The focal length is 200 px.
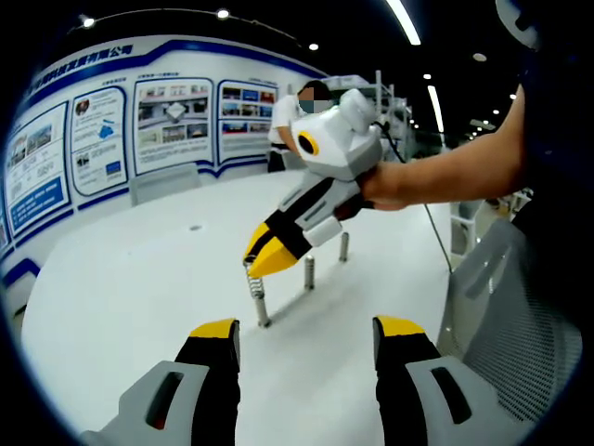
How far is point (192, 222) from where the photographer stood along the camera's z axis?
54.6 cm

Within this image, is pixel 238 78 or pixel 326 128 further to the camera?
pixel 238 78

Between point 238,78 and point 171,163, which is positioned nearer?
point 171,163

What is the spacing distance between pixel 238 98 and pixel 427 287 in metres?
2.703

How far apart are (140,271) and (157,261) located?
4.9 cm

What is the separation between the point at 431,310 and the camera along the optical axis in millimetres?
241

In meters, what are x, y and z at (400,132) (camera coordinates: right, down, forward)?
(1.737, -1.691, 2.869)

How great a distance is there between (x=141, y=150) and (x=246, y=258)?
2.151 metres

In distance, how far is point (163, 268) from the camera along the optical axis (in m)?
0.328

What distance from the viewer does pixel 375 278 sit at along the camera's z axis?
32.6 cm

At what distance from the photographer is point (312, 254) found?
0.401 m

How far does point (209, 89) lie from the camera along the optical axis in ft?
5.583

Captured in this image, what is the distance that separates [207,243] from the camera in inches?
16.90

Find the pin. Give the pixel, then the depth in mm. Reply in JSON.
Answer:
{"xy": [263, 311], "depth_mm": 220}

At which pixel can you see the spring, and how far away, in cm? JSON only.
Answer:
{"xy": [252, 282], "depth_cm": 20.3}

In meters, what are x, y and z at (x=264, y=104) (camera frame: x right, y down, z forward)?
(-0.527, -1.751, 2.360)

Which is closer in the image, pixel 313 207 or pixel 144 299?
pixel 313 207

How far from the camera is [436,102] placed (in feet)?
10.562

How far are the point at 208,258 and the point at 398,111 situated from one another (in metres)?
3.436
